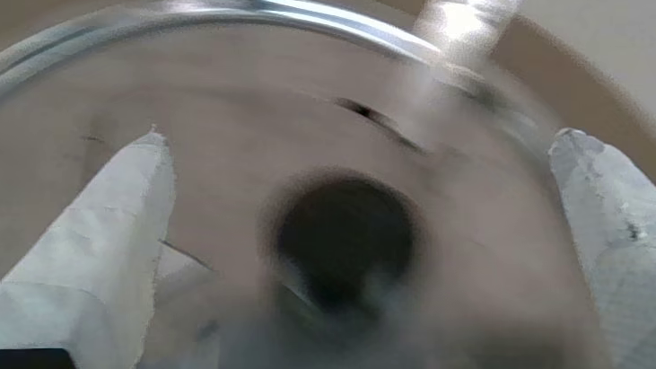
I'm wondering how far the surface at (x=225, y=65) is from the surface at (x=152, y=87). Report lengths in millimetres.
About 29 millimetres
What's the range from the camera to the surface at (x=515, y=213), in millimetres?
About 203 millimetres
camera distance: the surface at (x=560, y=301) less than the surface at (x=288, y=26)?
Yes
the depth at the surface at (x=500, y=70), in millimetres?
About 227 millimetres
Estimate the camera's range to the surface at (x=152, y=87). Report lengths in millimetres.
About 213 millimetres
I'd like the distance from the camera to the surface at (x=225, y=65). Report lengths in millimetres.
About 220 millimetres
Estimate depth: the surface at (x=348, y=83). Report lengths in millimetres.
About 221 millimetres
